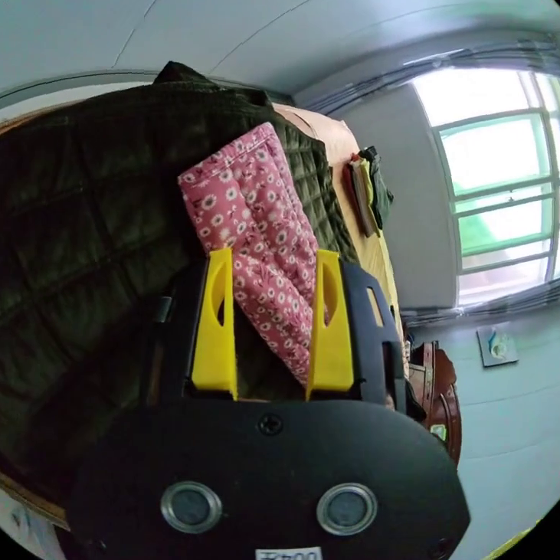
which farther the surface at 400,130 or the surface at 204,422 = The surface at 400,130
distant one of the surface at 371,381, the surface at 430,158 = The surface at 430,158
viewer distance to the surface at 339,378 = 0.07 m
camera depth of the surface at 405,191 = 1.70 m
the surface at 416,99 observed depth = 1.22 m
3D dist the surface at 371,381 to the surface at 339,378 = 0.01 m
